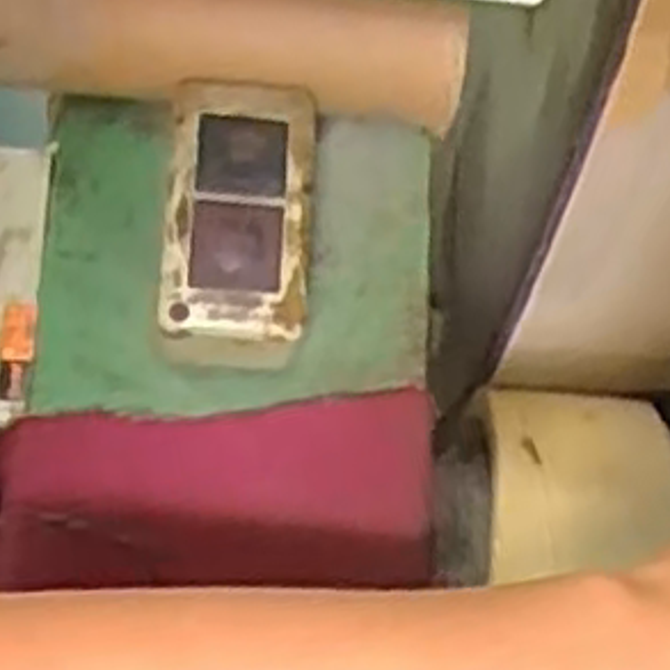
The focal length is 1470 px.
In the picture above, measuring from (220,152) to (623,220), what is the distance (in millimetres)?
220

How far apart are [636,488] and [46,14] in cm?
34.8

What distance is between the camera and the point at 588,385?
0.696 m

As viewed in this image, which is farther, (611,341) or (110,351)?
(611,341)

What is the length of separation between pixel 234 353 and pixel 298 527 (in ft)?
0.175

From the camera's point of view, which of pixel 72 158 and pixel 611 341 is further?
pixel 611 341

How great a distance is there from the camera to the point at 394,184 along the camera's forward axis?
47.0cm

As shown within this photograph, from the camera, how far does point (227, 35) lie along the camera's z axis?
0.436m

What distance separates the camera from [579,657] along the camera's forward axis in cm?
38.7

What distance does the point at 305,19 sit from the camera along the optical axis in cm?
42.8

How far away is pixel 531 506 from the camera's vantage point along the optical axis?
652 mm

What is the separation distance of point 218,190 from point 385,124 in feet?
0.252

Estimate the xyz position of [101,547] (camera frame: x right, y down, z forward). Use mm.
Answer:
(-66, 60, 419)

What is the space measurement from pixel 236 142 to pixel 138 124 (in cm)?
5.0

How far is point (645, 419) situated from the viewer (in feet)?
2.160

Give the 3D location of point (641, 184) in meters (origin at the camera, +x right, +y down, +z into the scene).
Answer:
(0.119, -0.058, 0.565)

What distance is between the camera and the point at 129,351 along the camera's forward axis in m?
0.436

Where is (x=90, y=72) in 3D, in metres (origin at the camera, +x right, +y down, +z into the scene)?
(-0.074, -0.080, 0.449)

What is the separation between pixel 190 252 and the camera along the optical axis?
41.9 centimetres
